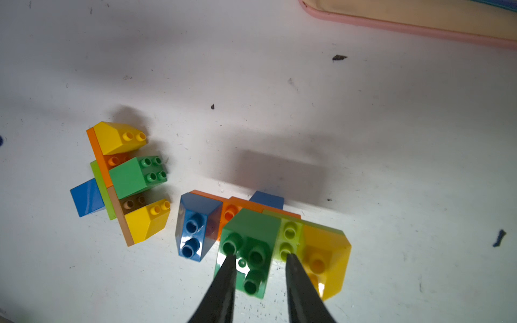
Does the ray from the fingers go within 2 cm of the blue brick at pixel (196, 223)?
No.
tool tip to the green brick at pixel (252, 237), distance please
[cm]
Estimated at 1.3 cm.
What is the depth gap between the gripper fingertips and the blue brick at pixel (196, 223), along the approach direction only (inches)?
Roughly 1.0 in.
